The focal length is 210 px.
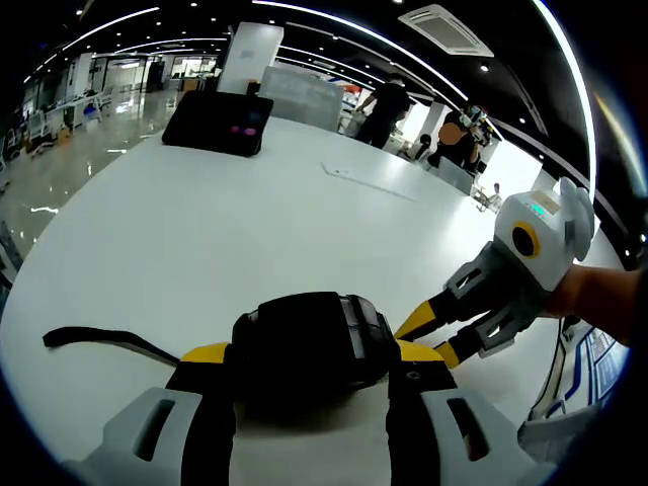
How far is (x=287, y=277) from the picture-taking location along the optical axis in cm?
21.3

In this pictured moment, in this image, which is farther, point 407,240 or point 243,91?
point 243,91

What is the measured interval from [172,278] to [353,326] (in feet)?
0.55

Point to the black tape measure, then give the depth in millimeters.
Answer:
[309,339], 81 millimeters

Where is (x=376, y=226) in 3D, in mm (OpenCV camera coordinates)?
(99, -34, 360)

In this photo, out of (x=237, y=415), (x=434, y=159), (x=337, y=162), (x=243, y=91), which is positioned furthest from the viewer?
(x=243, y=91)

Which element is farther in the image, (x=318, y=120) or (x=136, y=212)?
(x=318, y=120)

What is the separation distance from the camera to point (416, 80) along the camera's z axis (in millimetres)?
3791

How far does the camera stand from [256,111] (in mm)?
390

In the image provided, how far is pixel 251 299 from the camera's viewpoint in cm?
18.1

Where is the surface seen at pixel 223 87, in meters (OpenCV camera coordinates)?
(-2.288, -3.805, 3.725)

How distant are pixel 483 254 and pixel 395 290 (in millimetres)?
123

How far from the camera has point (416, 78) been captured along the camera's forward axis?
11.927 feet

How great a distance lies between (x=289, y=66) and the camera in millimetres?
4497

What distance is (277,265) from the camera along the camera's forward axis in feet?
0.73

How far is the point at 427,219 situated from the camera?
19.50 inches

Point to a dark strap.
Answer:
[96,339]

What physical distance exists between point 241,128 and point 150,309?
0.40m

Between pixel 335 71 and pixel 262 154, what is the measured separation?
255.32 inches
